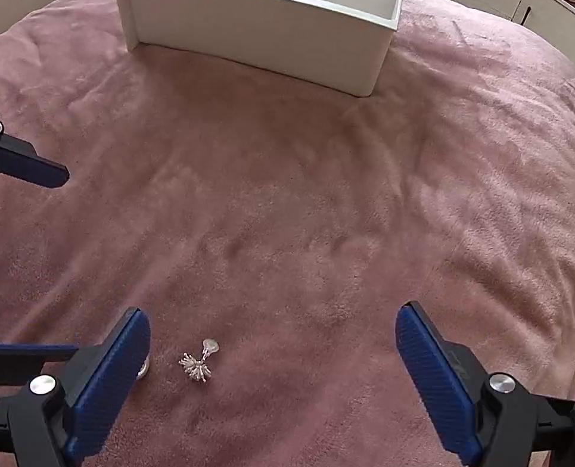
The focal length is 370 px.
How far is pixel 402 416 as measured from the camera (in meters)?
0.17

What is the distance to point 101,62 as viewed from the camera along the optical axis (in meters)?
0.34

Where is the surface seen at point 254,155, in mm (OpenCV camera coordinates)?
(-27, -63, 292)

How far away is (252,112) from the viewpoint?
318mm

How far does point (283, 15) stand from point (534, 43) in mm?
390

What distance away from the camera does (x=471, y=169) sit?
0.848 feet

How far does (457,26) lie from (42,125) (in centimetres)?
52.6

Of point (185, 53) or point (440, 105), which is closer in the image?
point (440, 105)

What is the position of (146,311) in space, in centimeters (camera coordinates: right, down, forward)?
(-8.9, 5.0, 21.7)

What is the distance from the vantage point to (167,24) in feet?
1.10

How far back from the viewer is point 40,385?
6.6cm

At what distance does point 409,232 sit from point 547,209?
122mm

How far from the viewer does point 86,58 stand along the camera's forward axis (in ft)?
1.13

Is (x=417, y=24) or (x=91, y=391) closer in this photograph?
(x=91, y=391)

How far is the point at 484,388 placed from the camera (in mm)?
72

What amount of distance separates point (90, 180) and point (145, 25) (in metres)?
0.21

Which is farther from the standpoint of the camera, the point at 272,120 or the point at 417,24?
the point at 417,24

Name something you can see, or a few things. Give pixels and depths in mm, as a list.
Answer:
- pink bed (335, 201): 274 mm
- spiky silver earring (199, 364): 202 mm
- white box (263, 16): 296 mm
